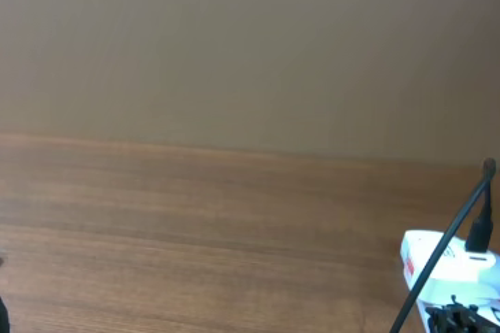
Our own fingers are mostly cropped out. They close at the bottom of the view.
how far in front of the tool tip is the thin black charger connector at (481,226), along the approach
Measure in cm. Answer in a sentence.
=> The remaining forward travel before the fingers are even with the thin black charger connector at (481,226) is 20.7 cm.
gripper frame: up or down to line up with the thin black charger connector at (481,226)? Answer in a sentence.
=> For pointing at the thin black charger connector at (481,226), the required vertical shift in the gripper's own frame is down.
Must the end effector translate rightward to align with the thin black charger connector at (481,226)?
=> Yes.
